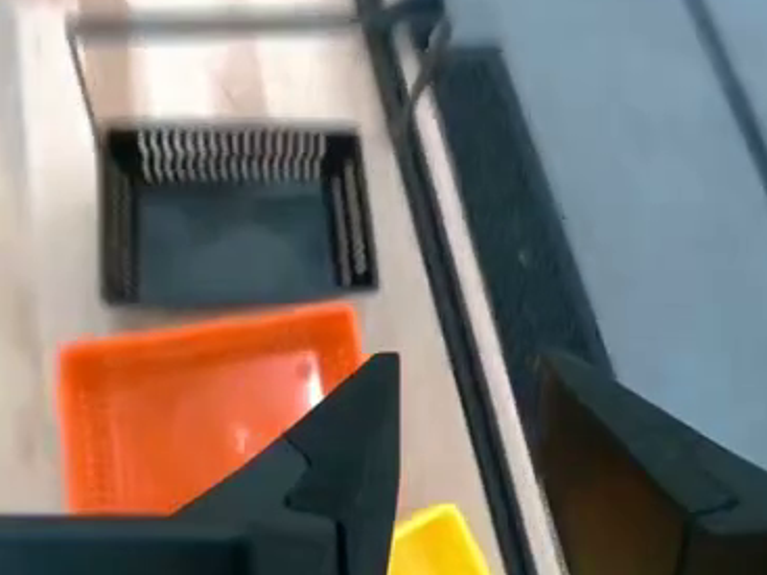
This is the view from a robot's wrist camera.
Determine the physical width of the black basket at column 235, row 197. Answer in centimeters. ~11.5 centimeters.
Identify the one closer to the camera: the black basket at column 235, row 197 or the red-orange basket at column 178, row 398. The red-orange basket.
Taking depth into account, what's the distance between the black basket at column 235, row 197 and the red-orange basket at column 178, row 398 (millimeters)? ~141 millimeters.
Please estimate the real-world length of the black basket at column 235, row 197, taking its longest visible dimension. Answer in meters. ~0.161 meters.
